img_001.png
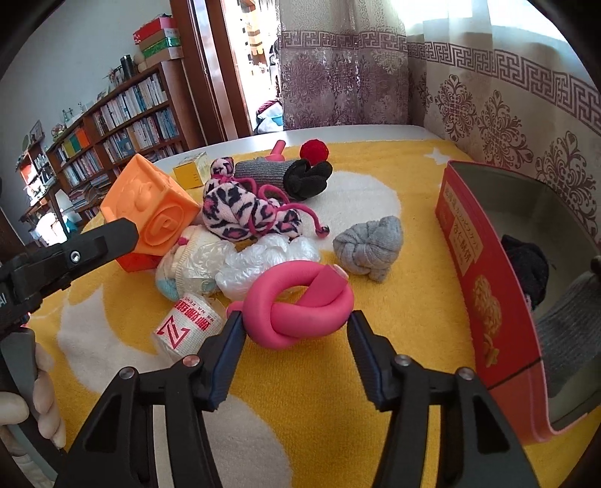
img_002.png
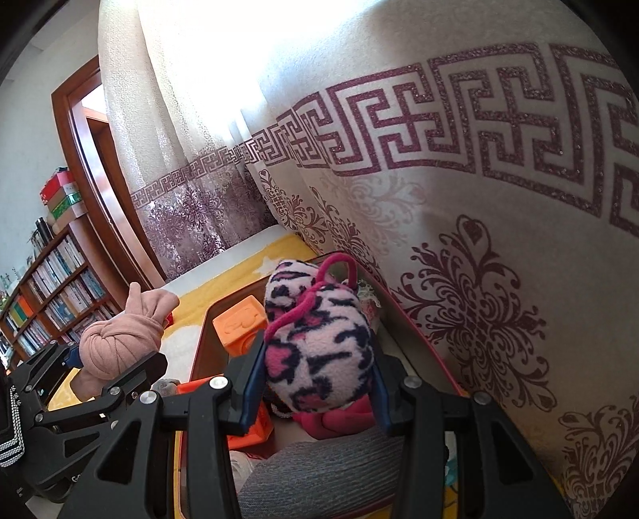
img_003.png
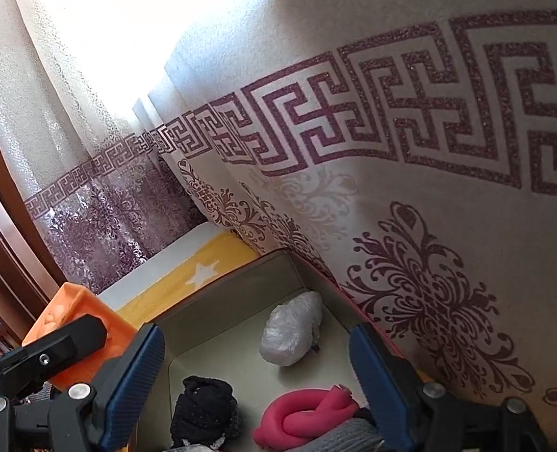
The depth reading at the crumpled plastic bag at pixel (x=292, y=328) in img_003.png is 23.9 centimetres.
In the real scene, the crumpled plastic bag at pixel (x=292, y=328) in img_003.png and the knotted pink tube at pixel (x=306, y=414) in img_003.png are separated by 8.3 centimetres, point to point.
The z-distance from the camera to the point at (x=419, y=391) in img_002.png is 7.0 centimetres.
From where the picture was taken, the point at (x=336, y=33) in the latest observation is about 10.0 centimetres away.
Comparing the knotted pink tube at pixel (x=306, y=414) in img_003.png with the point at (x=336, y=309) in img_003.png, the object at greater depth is the point at (x=336, y=309) in img_003.png.
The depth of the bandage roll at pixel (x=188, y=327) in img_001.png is 12.1 centimetres.
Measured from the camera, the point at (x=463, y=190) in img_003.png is 9.4 centimetres away.
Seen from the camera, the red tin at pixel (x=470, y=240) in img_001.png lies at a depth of 13.7 centimetres.
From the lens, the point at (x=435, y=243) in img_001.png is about 18.4 centimetres away.
